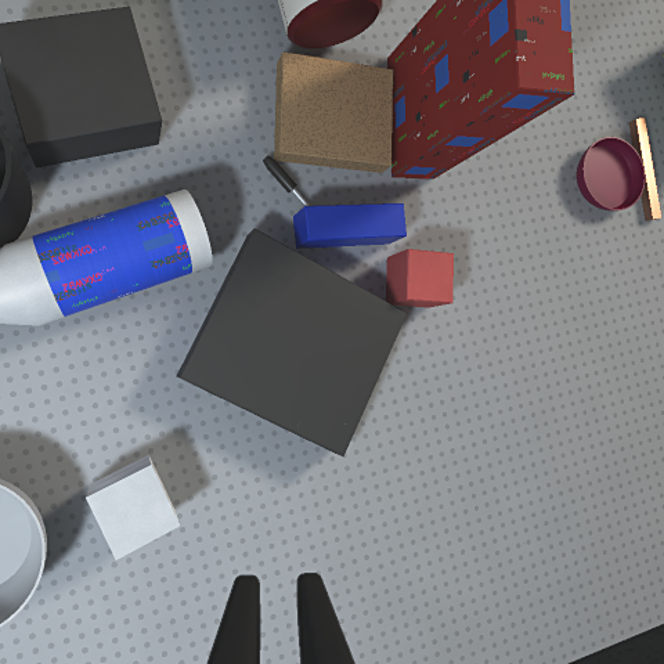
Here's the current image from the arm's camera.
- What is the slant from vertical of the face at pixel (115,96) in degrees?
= 90
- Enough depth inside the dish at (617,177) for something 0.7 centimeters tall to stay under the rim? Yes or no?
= yes
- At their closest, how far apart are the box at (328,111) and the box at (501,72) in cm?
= 0.4
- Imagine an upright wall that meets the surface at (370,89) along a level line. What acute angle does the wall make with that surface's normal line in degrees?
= 0
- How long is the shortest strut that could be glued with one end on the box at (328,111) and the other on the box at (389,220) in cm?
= 3.3
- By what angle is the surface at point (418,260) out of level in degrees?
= 0
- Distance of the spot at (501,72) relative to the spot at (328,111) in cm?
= 14.7
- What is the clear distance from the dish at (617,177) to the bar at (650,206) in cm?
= 0.8
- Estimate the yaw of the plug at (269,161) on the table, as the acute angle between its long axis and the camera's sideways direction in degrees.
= 46
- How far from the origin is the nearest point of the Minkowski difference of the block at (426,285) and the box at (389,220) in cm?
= 1.1
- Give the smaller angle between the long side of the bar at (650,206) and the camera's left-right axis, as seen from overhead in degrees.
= 80
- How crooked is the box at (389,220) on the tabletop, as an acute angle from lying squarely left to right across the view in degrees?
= 6
